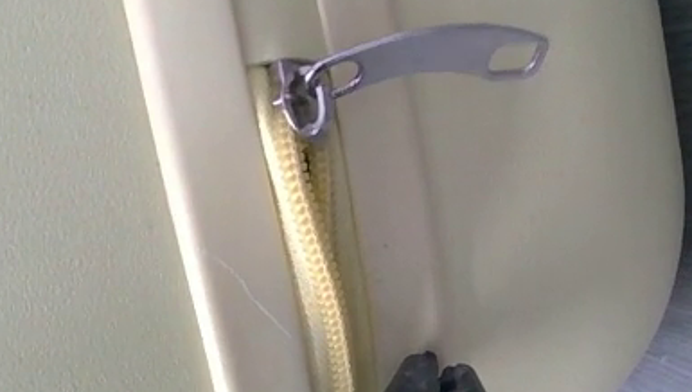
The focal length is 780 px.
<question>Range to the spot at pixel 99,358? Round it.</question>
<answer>13 cm</answer>
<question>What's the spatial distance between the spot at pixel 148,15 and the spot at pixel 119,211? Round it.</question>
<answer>3 cm</answer>
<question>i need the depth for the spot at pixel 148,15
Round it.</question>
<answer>13 cm</answer>
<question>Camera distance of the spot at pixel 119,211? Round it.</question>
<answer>13 cm</answer>
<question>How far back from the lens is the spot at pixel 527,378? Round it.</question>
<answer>15 cm</answer>
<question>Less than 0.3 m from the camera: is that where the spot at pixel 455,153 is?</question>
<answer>Yes</answer>
